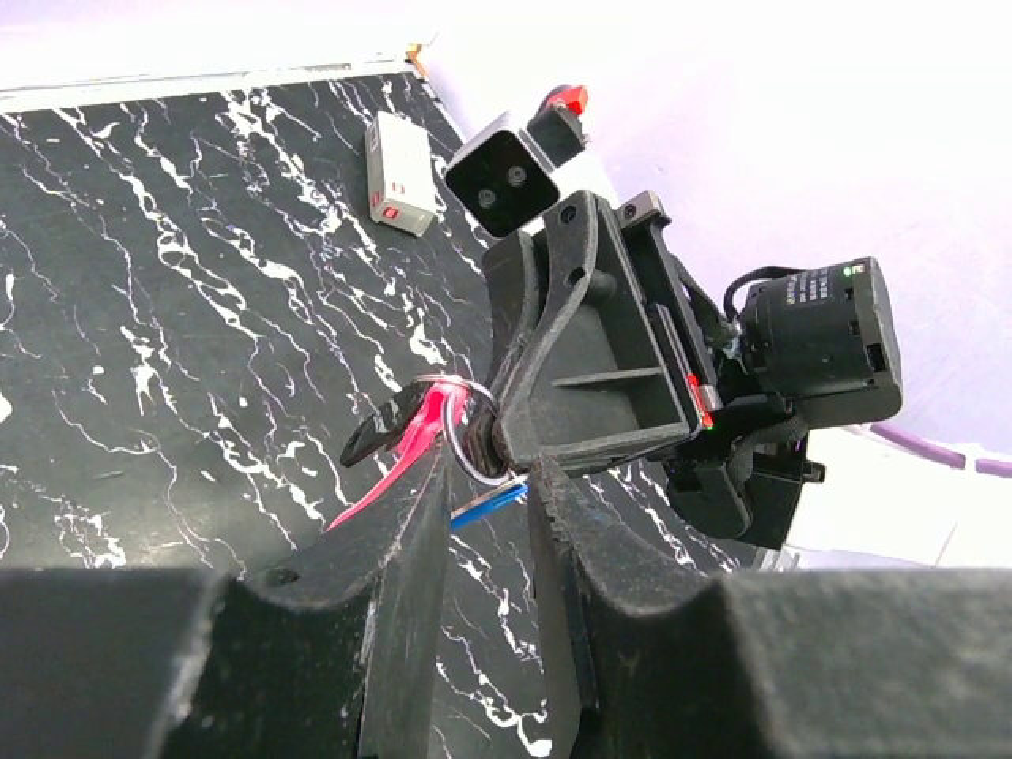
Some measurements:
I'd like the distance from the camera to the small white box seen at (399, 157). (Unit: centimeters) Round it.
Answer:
60
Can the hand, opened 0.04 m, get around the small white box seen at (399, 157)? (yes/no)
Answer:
No
